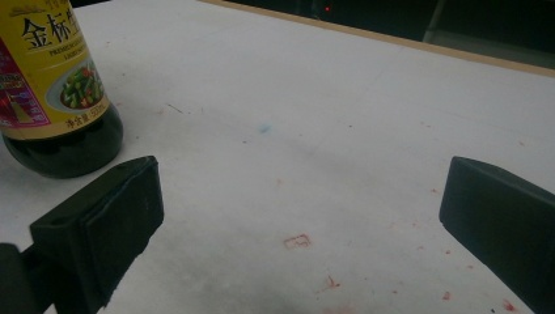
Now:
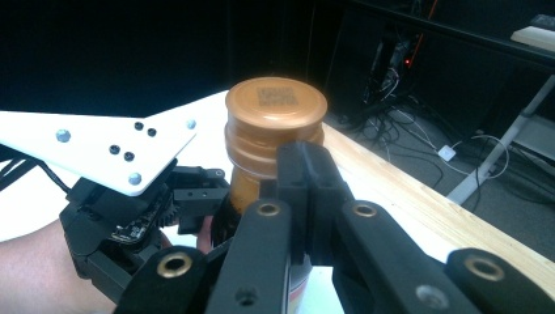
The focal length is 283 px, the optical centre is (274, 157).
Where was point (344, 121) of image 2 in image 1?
hidden
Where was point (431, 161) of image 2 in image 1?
hidden
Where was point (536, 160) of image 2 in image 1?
hidden
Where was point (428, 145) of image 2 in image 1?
hidden
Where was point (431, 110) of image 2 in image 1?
hidden
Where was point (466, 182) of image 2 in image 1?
hidden
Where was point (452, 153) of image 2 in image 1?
hidden
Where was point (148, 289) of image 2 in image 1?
on the gripper
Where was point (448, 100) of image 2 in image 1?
hidden
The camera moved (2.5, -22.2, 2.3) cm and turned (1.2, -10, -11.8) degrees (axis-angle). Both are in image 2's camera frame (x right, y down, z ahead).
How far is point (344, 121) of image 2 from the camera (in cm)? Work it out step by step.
Same point in image 1: hidden, so can't triangulate
Estimated depth: about 161.2 cm
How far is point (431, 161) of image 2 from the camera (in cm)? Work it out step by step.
Same point in image 1: hidden, so can't triangulate
Estimated depth: about 149.2 cm
